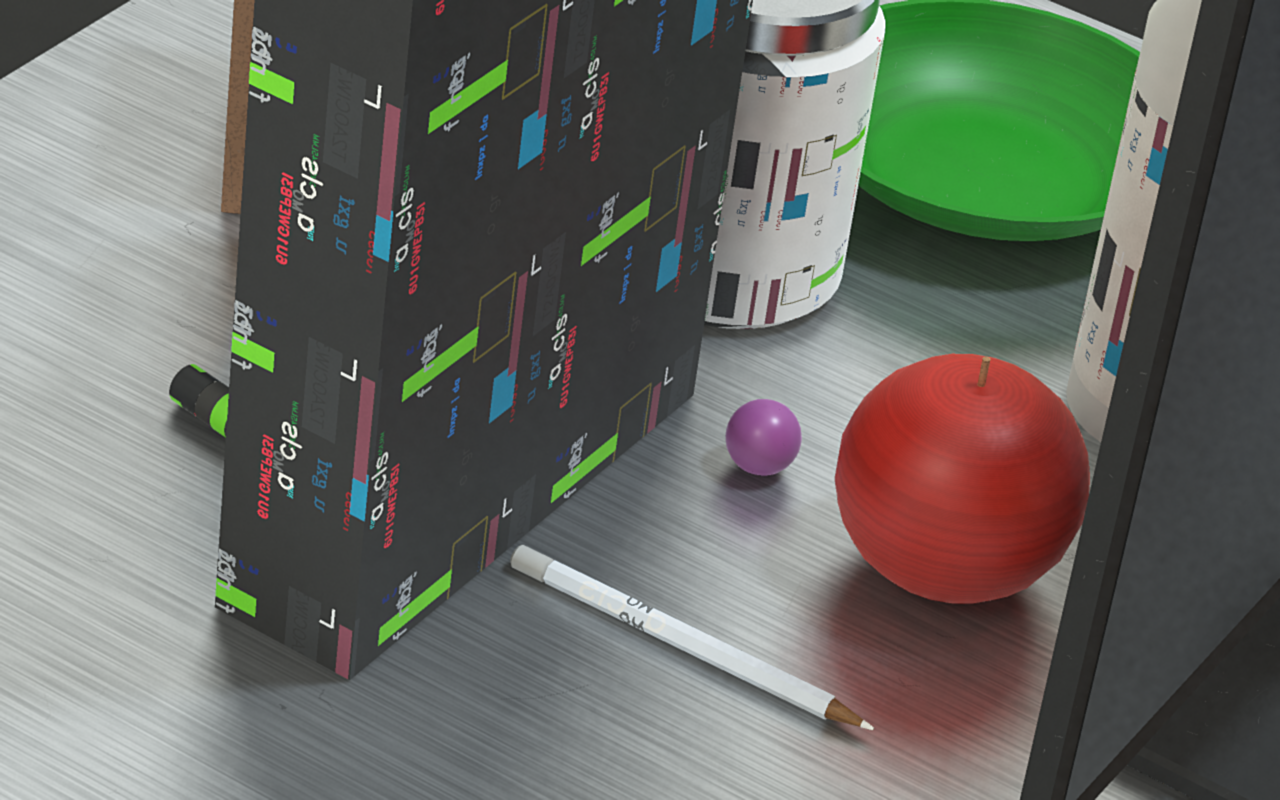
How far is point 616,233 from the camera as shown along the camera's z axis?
127.7 centimetres

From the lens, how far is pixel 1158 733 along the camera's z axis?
1.256 metres

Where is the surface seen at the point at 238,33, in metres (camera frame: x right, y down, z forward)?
(-0.139, -0.126, 1.398)

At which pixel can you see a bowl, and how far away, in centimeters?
(996, 118), 154.5 centimeters

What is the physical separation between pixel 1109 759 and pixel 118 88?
0.599 metres

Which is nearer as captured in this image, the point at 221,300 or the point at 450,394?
the point at 450,394

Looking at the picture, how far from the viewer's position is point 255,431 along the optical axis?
3.999 feet

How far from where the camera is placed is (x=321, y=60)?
1132 millimetres

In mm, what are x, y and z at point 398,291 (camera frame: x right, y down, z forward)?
(-70, -31, 1167)

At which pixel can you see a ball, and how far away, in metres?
[763,437], 1.338 metres

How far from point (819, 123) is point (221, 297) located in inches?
8.51

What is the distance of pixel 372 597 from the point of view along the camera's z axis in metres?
1.237

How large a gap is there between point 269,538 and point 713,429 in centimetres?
19.6

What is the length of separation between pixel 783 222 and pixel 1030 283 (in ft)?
0.395

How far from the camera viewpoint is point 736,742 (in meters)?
1.246

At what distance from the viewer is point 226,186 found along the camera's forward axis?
1.436 meters

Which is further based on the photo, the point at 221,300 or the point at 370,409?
the point at 221,300

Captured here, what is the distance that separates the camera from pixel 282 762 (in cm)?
121.5
